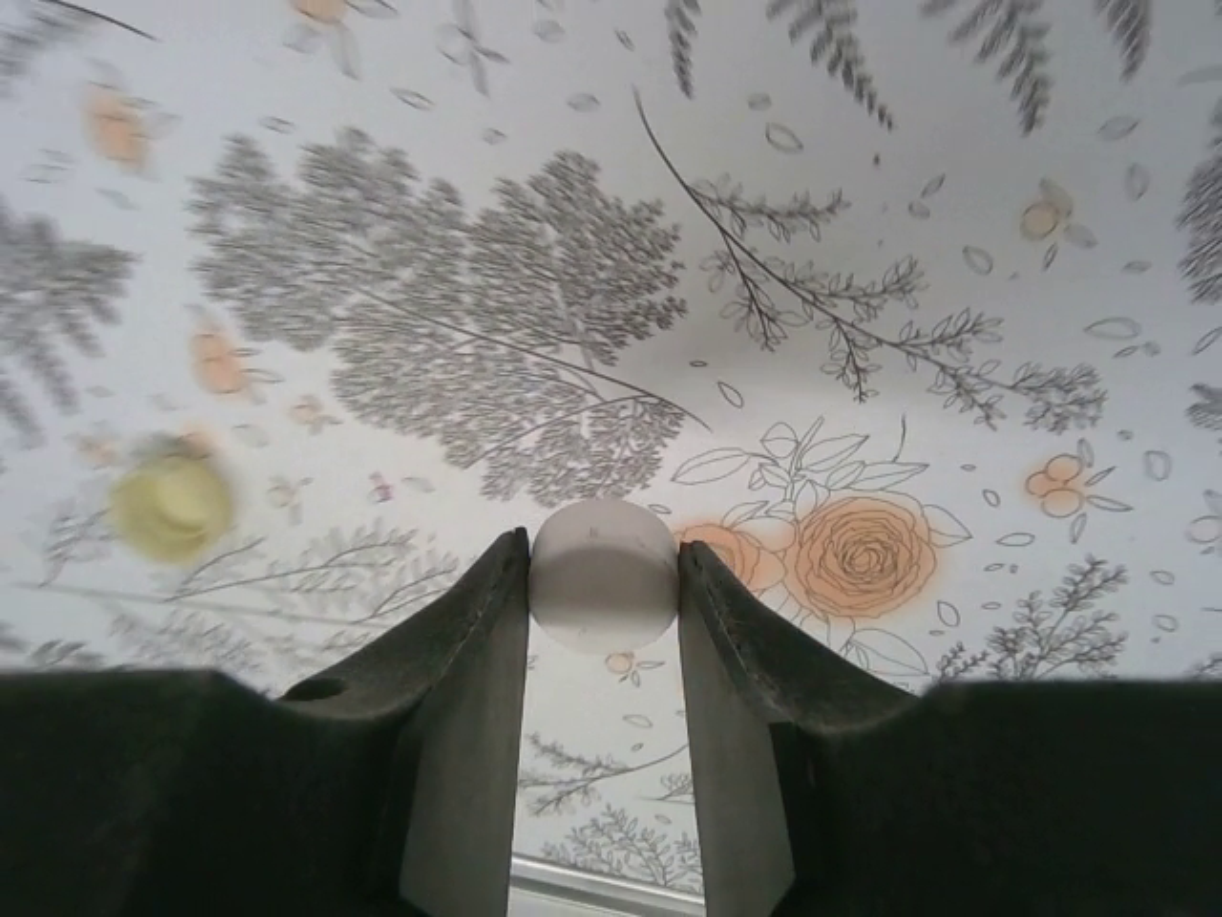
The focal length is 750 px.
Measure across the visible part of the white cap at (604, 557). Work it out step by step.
True span ≈ 3.2 cm
Edge pixels: (604, 499), (604, 654)
Span in pixels = 654 - 499 = 155 px
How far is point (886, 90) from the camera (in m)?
0.155
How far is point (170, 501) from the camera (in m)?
0.218
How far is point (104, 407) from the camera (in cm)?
20.8
